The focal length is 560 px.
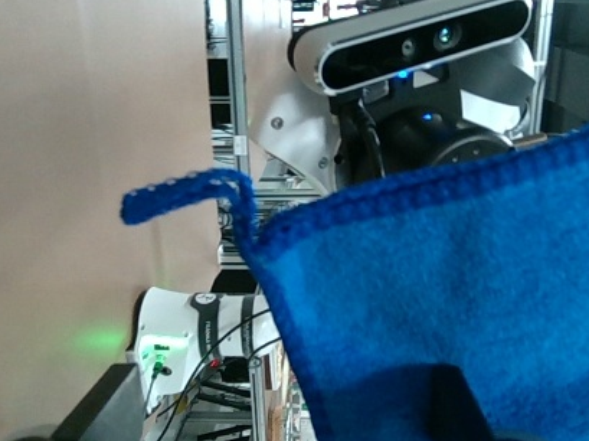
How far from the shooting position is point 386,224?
13.6 cm

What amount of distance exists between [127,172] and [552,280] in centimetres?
88.6

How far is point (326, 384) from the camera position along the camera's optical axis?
0.146 metres

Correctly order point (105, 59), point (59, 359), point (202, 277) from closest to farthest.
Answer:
point (59, 359) → point (105, 59) → point (202, 277)

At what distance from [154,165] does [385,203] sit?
999mm

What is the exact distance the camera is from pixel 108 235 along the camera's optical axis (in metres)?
0.872

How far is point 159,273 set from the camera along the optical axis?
1124 mm

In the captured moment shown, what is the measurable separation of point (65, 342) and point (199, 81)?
0.861 metres

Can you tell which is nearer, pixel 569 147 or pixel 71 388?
pixel 569 147

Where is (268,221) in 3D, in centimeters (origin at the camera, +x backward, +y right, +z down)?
(-13.7, -0.6, 0.0)

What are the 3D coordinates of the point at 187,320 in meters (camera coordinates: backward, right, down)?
(-1.034, -0.192, 0.181)

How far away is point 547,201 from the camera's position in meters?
0.135

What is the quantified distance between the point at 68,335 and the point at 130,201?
68.1cm

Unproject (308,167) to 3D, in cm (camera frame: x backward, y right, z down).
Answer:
(-28.8, 0.8, -2.7)

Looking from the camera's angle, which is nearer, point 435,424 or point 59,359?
point 435,424

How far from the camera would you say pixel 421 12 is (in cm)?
25.0

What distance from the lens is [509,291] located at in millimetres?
141

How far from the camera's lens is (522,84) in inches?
11.65

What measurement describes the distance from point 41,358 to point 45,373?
22 millimetres

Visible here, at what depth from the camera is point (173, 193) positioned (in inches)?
5.34

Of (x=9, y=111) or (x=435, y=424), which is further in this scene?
(x=9, y=111)

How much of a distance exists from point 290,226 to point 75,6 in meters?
0.742

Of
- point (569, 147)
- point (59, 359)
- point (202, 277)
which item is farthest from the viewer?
point (202, 277)
